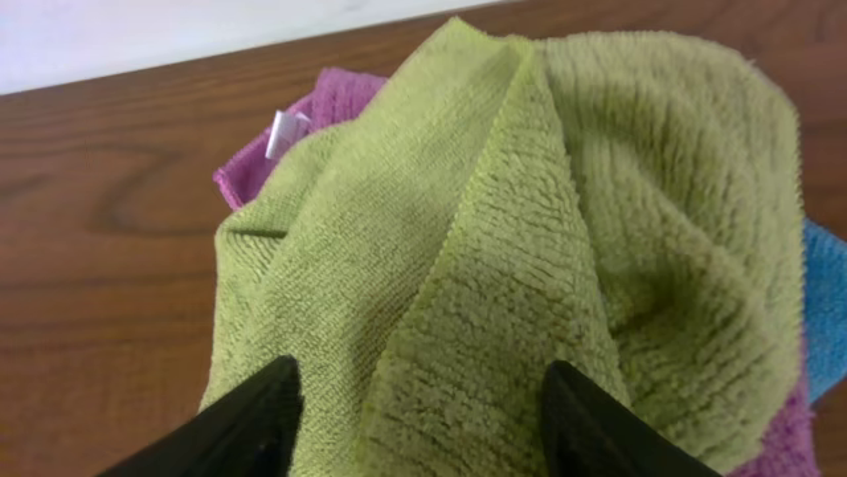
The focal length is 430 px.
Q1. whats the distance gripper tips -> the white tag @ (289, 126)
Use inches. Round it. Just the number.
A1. 6

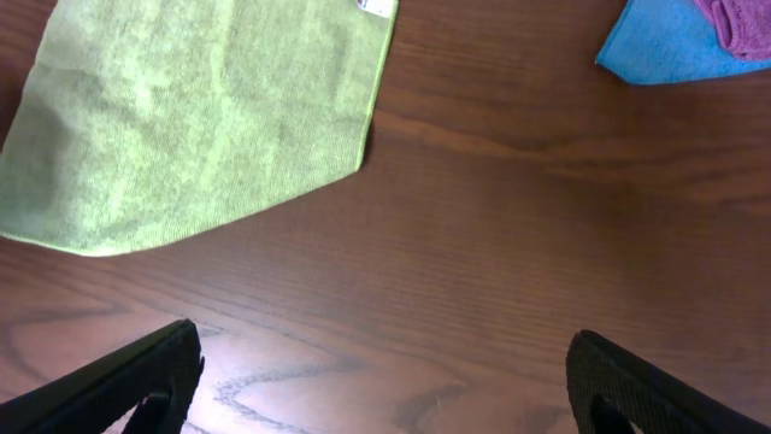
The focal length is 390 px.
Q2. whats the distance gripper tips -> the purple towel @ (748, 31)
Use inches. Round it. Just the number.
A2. 15

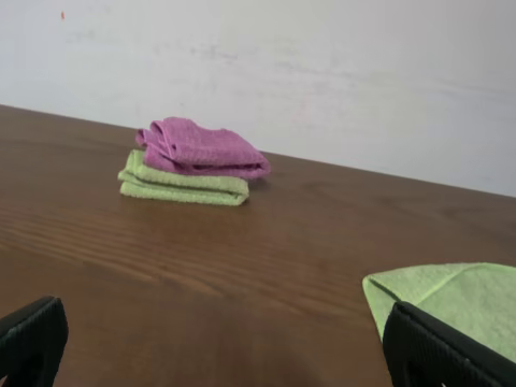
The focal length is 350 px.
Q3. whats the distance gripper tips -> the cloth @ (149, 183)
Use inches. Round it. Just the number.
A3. 14

